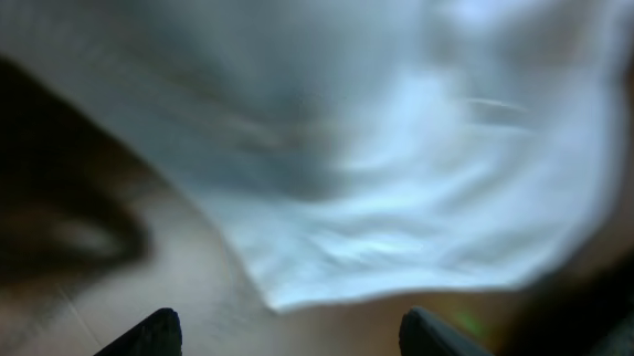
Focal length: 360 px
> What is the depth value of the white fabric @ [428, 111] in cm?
14 cm.
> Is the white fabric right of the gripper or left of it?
Right.
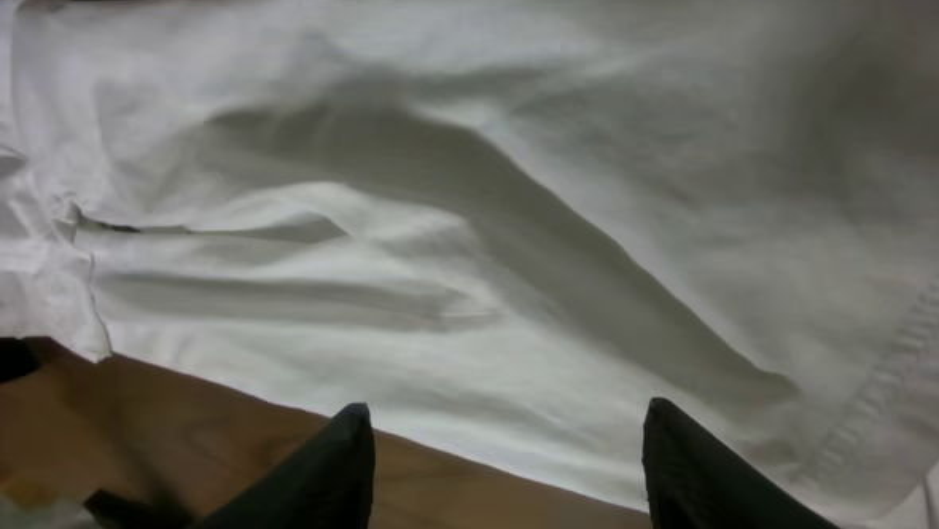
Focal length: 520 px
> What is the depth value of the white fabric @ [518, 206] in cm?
17 cm.
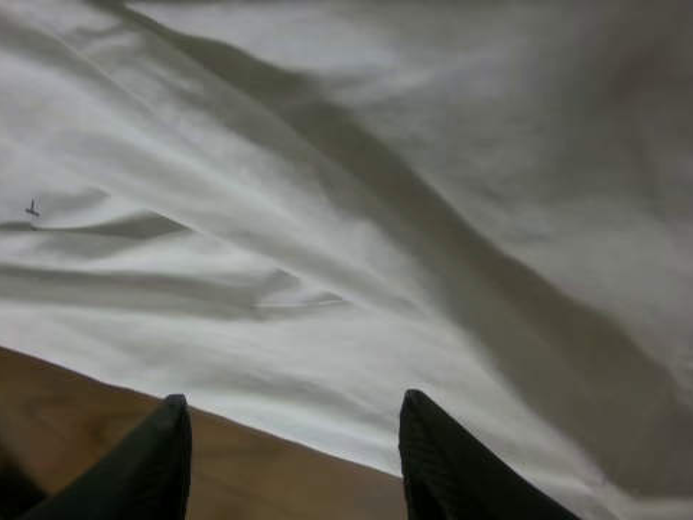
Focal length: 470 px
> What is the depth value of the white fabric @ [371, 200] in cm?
16 cm.
